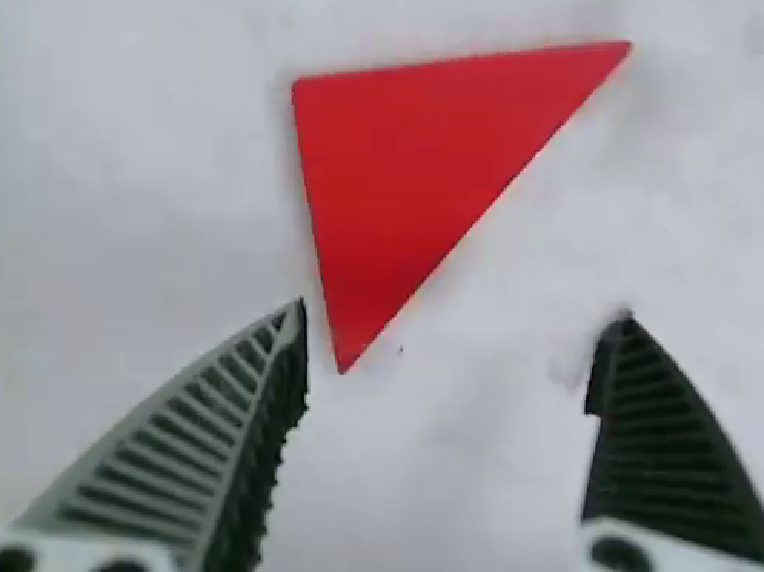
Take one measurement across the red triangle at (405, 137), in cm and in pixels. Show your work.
Physical size ≈ 4.4 cm
Opposite edges: (335, 74), (486, 208)
Size in pixels = √((486 − 335)² + (208 − 74)²) = 202 px
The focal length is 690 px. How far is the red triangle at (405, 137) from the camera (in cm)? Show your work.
Depth = focal length × physical size ÷ size in pixels = 690 × 4.4 ÷ 202 = 15.0 cm
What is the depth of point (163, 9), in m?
0.148
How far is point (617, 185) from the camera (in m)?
0.150
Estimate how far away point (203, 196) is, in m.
0.161
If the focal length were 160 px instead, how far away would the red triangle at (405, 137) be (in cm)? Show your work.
Depth = focal length × physical size ÷ size in pixels = 160 × 4.4 ÷ 202 = 3.5 cm
